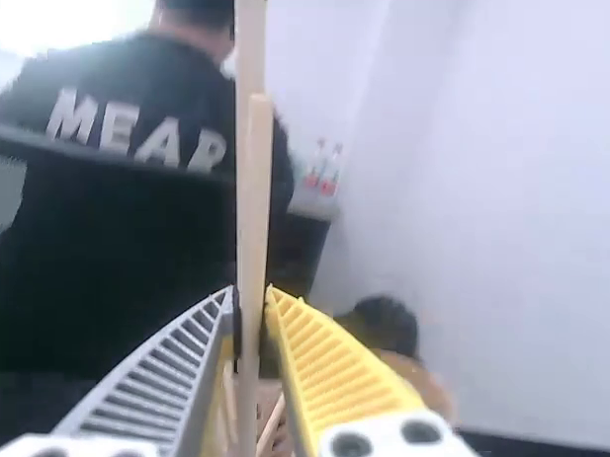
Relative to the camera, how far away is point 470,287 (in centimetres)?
84.6

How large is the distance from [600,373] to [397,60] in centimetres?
78.9

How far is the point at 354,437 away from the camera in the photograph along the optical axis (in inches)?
3.00

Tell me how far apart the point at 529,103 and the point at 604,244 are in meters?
0.269

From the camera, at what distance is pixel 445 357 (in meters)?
0.889

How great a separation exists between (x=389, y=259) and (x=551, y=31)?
55.0cm

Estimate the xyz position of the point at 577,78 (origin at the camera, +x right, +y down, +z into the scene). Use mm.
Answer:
(408, -225, 685)

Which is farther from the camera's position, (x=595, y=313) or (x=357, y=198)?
(x=357, y=198)

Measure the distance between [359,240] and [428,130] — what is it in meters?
0.339

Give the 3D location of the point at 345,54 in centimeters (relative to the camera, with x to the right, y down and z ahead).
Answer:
(10.7, -46.2, 119.7)

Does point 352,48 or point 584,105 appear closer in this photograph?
point 584,105

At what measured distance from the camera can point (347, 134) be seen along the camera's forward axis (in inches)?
49.37

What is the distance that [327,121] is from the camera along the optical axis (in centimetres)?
123.1

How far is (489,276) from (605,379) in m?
0.240

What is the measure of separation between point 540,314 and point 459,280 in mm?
178

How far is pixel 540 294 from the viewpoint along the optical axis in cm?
71.4

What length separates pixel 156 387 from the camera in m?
0.089

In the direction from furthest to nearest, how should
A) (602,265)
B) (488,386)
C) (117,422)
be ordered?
(488,386), (602,265), (117,422)

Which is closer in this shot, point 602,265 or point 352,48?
point 602,265

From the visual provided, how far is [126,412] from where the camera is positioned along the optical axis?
8.0cm

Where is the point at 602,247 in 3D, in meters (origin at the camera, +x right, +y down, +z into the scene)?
(0.405, 0.026, 0.628)

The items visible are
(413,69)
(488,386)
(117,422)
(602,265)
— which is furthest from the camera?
(413,69)

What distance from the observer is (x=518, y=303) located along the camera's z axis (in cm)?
75.0
